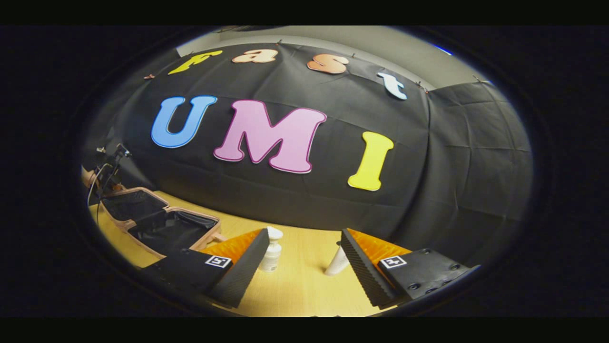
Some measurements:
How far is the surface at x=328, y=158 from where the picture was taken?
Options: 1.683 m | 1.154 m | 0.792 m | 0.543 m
0.543 m
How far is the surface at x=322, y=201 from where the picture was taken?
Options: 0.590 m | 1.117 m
0.590 m
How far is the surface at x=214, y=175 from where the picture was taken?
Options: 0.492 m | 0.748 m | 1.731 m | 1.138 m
0.492 m
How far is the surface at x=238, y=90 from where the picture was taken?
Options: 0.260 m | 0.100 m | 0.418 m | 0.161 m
0.418 m
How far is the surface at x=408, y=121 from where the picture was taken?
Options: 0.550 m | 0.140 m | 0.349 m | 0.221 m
0.550 m
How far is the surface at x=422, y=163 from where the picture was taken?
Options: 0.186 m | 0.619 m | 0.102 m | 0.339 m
0.619 m
